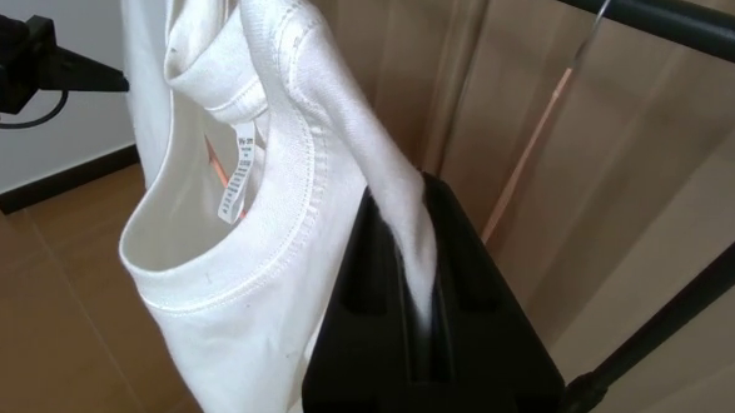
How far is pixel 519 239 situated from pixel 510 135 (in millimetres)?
249

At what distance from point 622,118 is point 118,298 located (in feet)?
4.920

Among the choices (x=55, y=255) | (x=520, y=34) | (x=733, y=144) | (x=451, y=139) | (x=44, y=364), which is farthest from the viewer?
(x=55, y=255)

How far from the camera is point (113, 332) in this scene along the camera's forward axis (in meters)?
1.261

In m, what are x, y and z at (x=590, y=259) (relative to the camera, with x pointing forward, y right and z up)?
(0.838, 0.472, -0.112)

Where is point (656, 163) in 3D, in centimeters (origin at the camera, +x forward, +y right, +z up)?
(66.0, 48.7, 7.3)

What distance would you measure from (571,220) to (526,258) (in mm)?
156

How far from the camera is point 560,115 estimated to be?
70.5 centimetres

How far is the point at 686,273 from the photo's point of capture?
705 millimetres

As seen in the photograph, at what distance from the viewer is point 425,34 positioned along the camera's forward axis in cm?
83.4

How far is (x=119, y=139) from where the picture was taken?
67.12 inches

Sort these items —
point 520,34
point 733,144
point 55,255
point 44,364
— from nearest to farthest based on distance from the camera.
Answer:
point 733,144 < point 520,34 < point 44,364 < point 55,255

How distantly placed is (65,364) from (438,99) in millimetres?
1285

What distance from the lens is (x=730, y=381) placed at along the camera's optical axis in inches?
27.97

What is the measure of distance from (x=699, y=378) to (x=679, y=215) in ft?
1.135

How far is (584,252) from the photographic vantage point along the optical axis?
84.6 centimetres

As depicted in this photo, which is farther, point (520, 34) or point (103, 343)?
point (103, 343)

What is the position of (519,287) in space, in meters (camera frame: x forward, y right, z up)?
(1.026, 0.390, -0.207)

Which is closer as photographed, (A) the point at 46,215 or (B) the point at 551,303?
(B) the point at 551,303

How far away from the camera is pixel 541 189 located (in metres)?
0.823

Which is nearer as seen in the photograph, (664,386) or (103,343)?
(664,386)

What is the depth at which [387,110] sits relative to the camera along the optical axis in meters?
1.011

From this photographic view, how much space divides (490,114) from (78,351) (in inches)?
52.55
